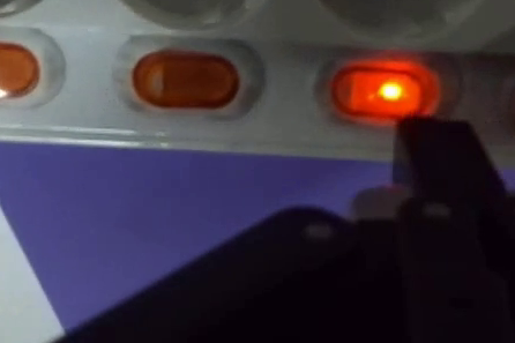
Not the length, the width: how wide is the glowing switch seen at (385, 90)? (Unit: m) 0.013 meters.
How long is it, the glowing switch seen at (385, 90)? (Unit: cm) 2.3 centimeters.
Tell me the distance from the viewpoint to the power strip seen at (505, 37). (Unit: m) 0.176 meters.
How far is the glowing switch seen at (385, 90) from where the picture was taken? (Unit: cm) 17.8 centimeters.
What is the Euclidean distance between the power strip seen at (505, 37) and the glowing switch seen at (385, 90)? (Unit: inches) 1.1 inches.
